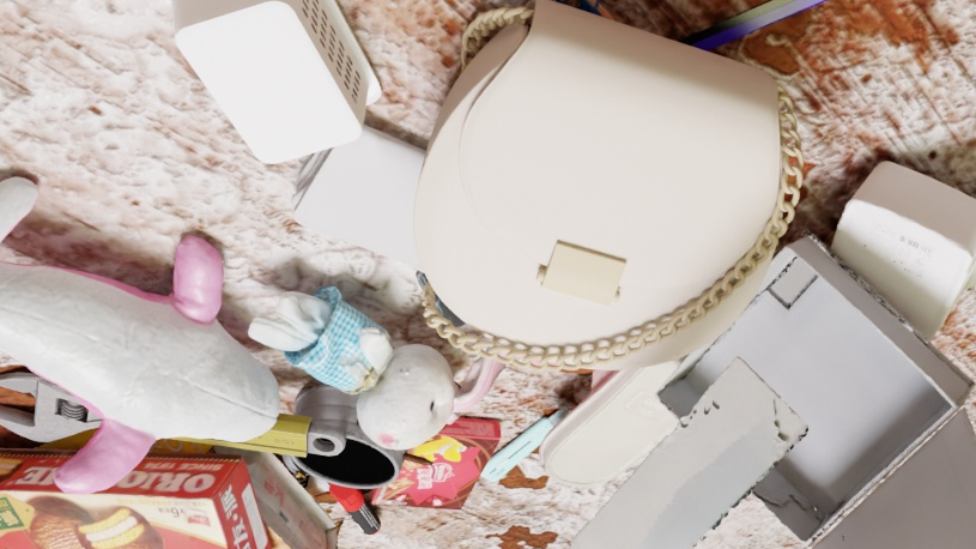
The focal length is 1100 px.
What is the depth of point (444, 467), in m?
0.994
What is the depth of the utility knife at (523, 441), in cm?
100.7
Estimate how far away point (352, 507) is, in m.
1.010
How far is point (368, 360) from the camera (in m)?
0.752
